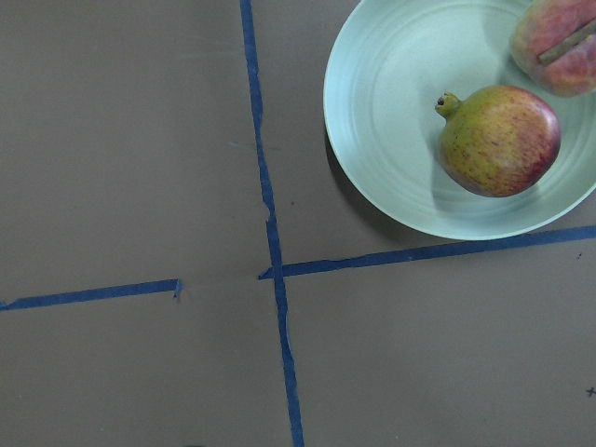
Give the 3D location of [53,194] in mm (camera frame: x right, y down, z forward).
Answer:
(-234, -27, 410)

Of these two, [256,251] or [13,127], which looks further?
[13,127]

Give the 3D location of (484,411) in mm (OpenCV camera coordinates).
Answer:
(151, 154, 349)

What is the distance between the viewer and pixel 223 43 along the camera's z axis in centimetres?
39.0

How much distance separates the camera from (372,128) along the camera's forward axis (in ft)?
1.176

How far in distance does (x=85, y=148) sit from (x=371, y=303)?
0.300 m

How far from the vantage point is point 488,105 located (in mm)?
285

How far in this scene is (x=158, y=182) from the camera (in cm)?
39.5

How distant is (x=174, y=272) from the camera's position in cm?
39.0

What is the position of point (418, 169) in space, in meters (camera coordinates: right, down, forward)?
(0.099, -0.044, 0.356)

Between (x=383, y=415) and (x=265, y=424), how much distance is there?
101 millimetres

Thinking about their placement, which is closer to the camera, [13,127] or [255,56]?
[255,56]

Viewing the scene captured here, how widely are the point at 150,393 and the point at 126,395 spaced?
2.4 centimetres

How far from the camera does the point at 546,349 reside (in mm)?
344

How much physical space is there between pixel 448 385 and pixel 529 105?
224 millimetres

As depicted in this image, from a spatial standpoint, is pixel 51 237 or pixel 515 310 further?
pixel 51 237

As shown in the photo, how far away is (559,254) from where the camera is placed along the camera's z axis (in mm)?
346

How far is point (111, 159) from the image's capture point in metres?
0.403

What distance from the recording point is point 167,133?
396mm

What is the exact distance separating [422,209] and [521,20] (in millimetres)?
150

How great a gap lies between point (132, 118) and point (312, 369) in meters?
0.280

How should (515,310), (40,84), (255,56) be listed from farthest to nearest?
(40,84), (255,56), (515,310)

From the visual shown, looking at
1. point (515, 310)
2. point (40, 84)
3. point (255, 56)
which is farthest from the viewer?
point (40, 84)
